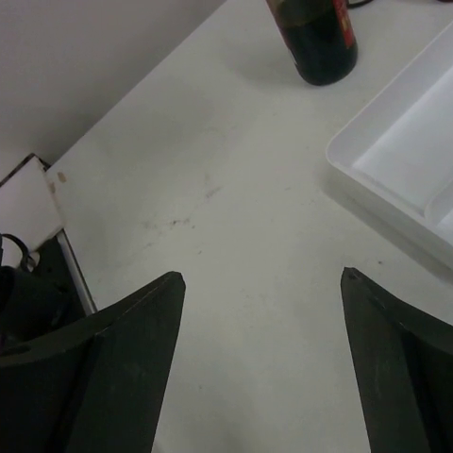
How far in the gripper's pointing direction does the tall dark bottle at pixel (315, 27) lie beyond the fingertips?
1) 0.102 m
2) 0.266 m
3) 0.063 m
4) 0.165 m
2) 0.266 m
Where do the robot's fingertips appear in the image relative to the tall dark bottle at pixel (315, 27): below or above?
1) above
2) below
2) below
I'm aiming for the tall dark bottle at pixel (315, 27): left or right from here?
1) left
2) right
2) right
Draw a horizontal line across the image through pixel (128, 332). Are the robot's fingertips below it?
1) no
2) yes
1) no
